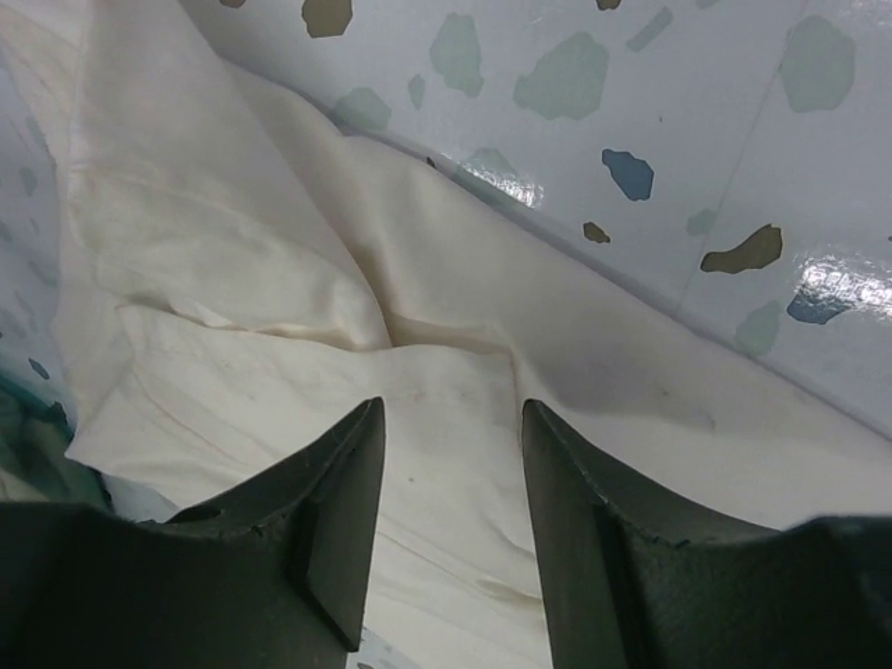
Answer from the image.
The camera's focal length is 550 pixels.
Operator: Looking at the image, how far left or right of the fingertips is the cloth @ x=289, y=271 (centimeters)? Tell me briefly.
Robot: The side-to-side move that centers the gripper on the cloth @ x=289, y=271 is 4.6 centimeters left.
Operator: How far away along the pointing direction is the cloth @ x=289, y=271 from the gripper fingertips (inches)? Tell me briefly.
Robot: The cloth @ x=289, y=271 lies ahead of the gripper tips, along the gripper axis, by 1.3 inches.
